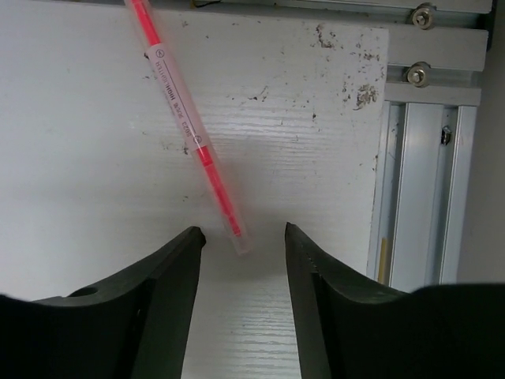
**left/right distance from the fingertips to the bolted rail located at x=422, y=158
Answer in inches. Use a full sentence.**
Centering the tool tip on the bolted rail located at x=422, y=158 calls for a sideways translation of 3.9 inches to the right.

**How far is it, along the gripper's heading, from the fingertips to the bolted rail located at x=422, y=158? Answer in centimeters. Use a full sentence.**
The bolted rail located at x=422, y=158 lies ahead of the gripper tips, along the gripper axis, by 4.4 centimeters.

